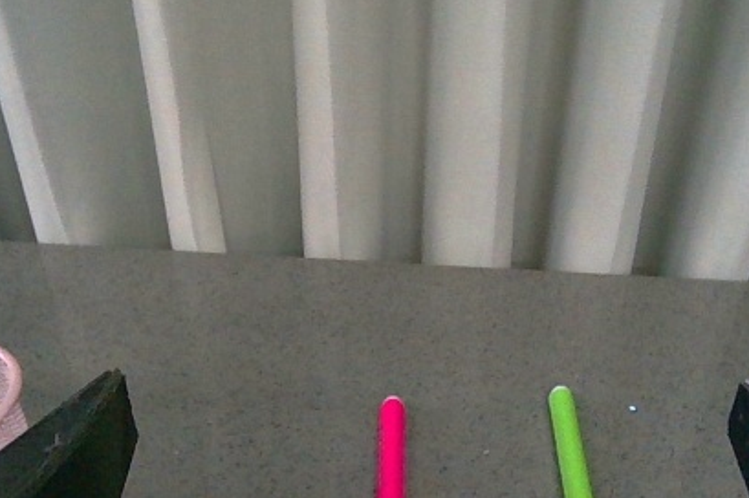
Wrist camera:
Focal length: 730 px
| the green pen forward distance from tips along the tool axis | 21.9cm |
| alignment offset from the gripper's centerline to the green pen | 11.1cm to the right; 26.0cm down |
